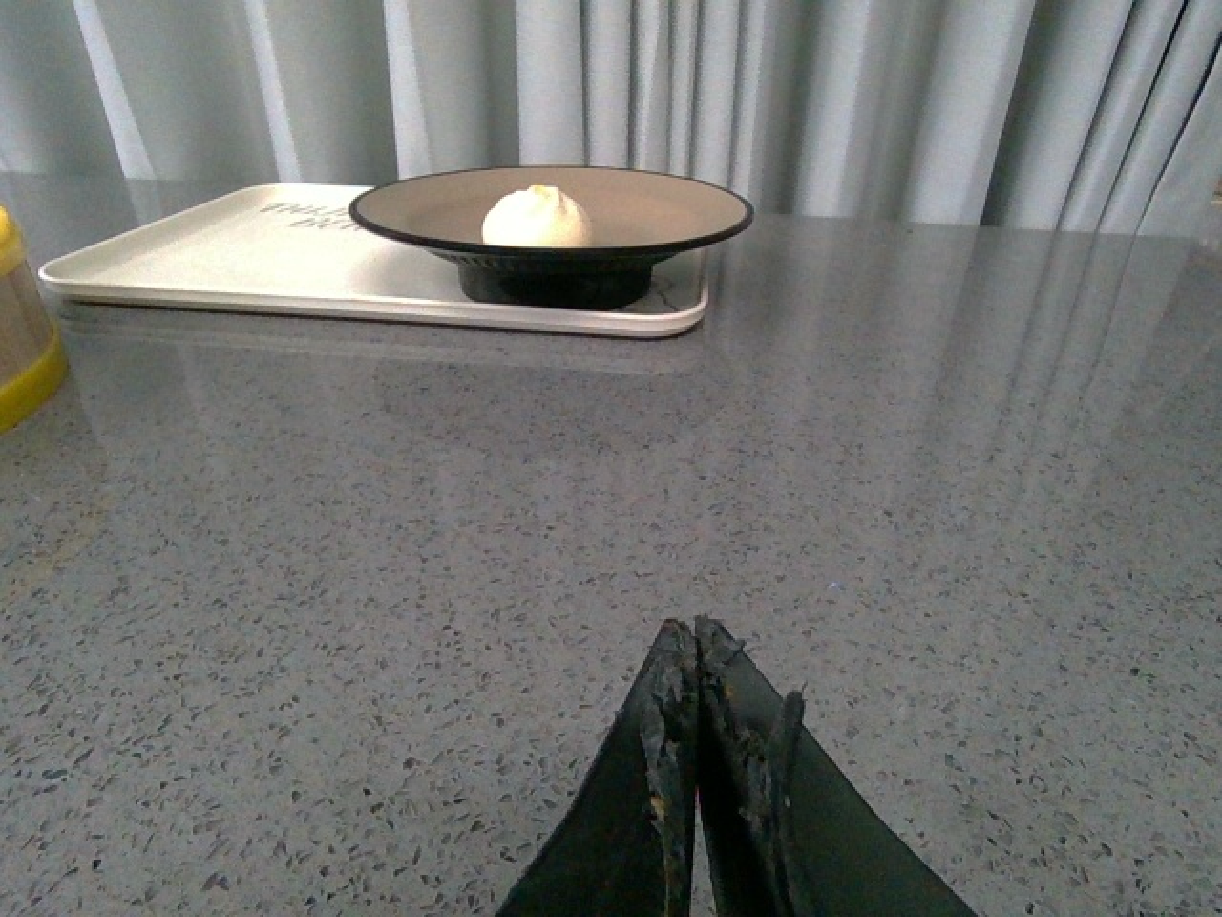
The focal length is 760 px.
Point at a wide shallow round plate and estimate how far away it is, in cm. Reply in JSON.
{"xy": [646, 214], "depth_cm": 49.2}
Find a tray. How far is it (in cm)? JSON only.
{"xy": [277, 249], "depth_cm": 52.8}
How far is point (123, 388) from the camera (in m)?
0.335
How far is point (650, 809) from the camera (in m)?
0.066
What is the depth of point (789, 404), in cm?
33.3
